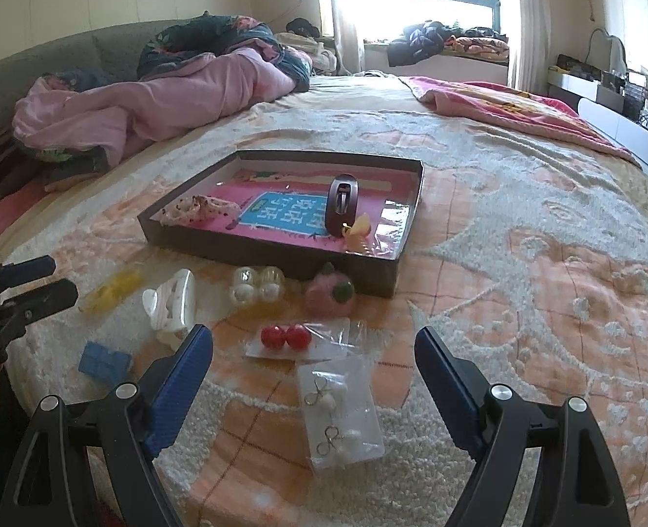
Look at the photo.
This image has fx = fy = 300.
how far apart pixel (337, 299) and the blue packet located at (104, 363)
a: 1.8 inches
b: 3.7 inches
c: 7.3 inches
c

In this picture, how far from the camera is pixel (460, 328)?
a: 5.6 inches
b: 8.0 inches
b

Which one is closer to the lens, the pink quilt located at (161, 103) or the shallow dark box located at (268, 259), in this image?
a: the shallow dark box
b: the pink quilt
a

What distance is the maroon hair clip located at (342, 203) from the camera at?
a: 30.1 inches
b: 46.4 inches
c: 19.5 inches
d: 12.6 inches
d

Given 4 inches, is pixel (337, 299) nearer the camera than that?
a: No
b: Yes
a

